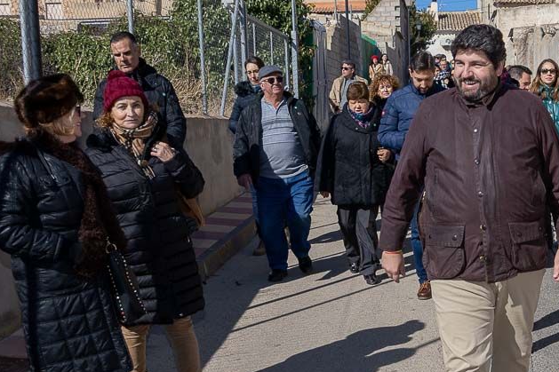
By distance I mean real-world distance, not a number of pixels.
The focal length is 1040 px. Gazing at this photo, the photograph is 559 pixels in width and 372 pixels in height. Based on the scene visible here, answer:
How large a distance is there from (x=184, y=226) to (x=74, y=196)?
44.0 inches

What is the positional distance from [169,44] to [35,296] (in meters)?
9.74

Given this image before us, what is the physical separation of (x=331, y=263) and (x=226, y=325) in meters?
2.64

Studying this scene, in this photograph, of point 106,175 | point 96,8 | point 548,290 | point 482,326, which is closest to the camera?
point 482,326

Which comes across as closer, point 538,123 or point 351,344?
point 538,123

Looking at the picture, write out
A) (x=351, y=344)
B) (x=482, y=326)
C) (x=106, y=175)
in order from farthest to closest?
1. (x=351, y=344)
2. (x=106, y=175)
3. (x=482, y=326)

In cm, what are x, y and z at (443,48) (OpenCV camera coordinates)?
(1061, -889, 6864)

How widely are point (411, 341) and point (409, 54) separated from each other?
44.7m

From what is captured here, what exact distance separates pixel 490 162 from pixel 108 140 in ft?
6.11

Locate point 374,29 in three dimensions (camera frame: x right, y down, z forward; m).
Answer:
(4.02, -6.63, 44.92)

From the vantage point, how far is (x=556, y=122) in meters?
9.93

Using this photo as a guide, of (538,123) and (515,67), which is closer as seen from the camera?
(538,123)

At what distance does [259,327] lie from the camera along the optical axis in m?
7.53

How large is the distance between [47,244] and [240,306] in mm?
4358

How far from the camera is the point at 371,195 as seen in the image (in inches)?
342

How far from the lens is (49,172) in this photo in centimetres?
416

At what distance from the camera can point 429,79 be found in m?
7.83

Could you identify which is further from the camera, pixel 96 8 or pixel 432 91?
pixel 96 8

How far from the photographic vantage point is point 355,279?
9175mm

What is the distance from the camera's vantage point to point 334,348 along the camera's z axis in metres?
6.76

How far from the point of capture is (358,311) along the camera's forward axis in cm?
783

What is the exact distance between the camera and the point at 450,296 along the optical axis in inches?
164

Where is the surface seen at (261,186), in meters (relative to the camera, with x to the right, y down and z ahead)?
(-0.16, 0.01, 9.29)
